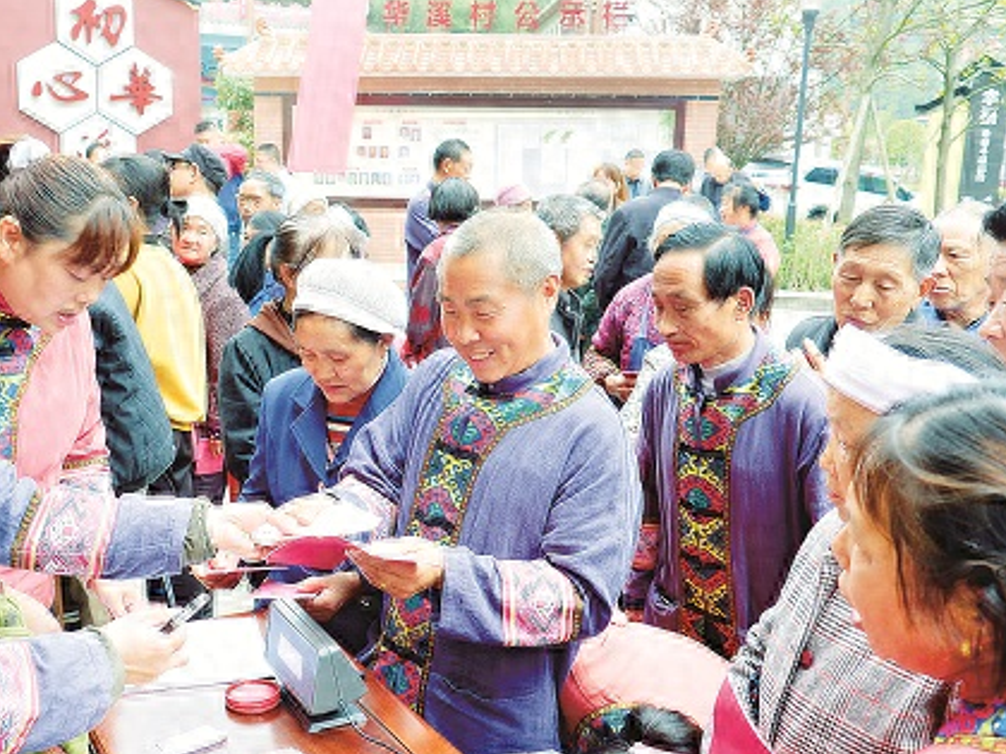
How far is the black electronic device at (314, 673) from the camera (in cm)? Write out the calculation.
Edges: (271, 600), (355, 725)
Physical size ~ 27.3 cm
Size in pixels = sqrt((355 - 271)**2 + (725 - 600)**2) = 151 px
Focal length ~ 1060 px
Distance from the camera = focal length * physical size / size in pixels = 1060 * 27.3 / 151 = 191.6 cm
